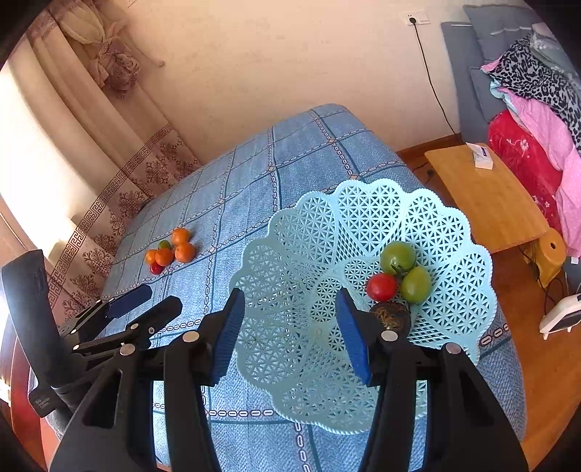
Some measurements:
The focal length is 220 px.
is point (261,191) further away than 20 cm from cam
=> Yes.
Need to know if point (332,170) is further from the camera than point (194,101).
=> No.
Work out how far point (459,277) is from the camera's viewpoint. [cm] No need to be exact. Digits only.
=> 14
